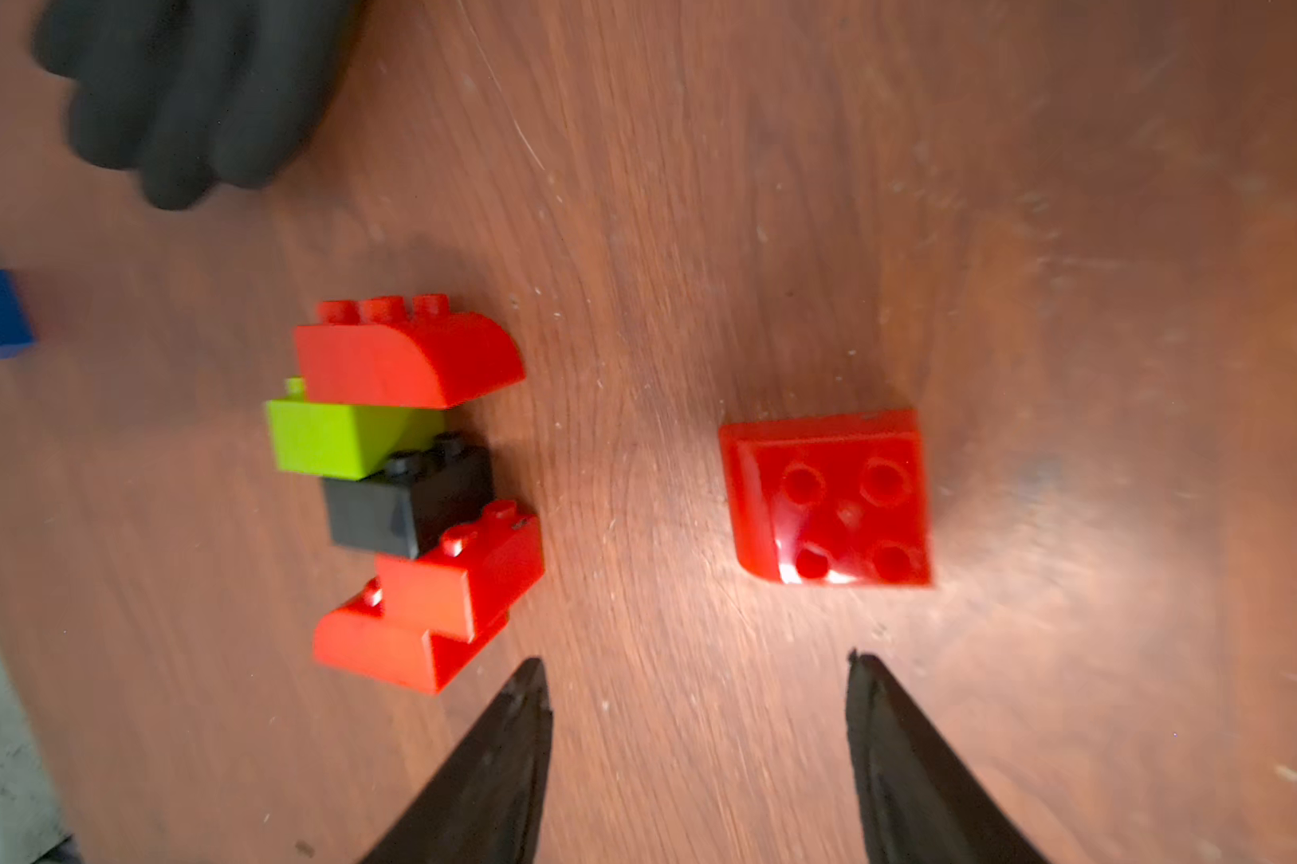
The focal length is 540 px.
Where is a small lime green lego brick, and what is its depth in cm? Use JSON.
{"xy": [335, 441], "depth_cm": 14.2}
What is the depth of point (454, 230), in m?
0.15
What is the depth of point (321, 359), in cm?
13.8
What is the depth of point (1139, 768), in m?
0.12
